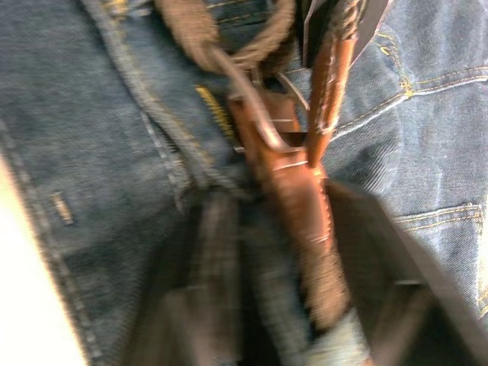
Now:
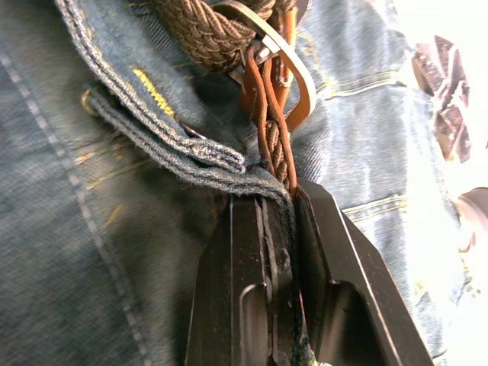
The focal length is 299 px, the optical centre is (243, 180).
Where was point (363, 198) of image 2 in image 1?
[432, 205]
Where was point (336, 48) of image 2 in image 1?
[422, 40]
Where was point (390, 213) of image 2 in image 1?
[462, 222]
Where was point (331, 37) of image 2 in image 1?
[417, 29]
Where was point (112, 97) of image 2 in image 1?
moved
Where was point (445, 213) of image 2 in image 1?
out of view
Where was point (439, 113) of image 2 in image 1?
out of view
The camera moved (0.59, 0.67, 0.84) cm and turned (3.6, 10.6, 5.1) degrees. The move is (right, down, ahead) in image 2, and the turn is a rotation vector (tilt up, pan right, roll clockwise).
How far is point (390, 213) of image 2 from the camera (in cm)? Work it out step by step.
Match in image 1: (462, 222)
Lens distortion: small
Without the rotation = (462, 222) rotated by (-3.6, -10.6, -5.1) degrees = (391, 220)
Shift in y = 220 - 213 = 7 px, too small to triangulate
Estimated depth ~ 20.7 cm
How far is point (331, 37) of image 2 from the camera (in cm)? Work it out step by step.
Match in image 1: (417, 29)
Lens distortion: small
Without the rotation = (417, 29) rotated by (-3.6, -10.6, -5.1) degrees = (334, 52)
Shift in y = 52 - 37 = 15 px
Pixels from centre = 52 - 180 = -128 px
Depth = (focal length * move down - pixels from centre * move ahead) / shift = (299 * 0.67 - (-128) * 0.84) / 15 = (200.33 - (-107.52)) / 15 = 307.85 / 15 = 20.5 cm
